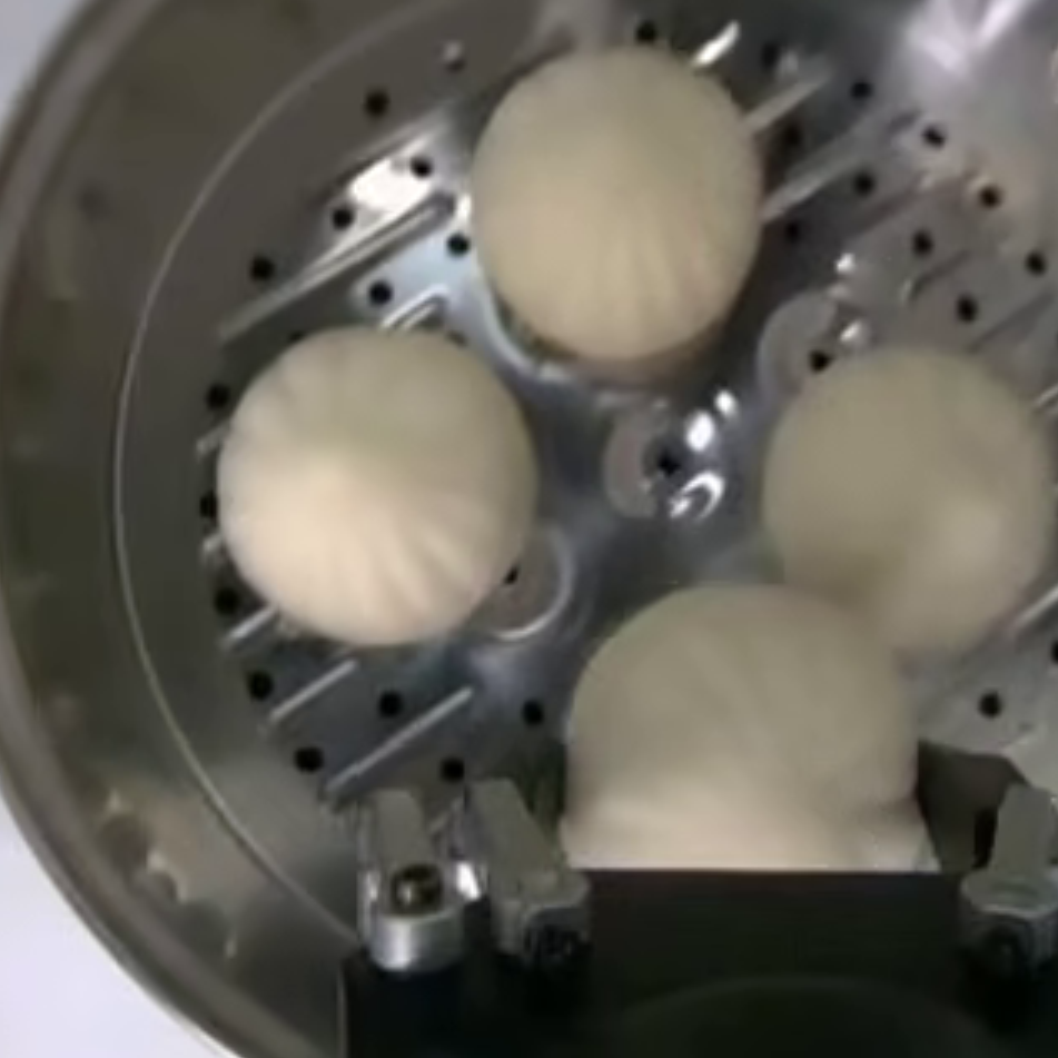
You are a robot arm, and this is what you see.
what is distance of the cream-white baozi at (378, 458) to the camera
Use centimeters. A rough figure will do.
It's 24 cm away.

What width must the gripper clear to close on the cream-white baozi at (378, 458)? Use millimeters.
Looks like 72 mm.

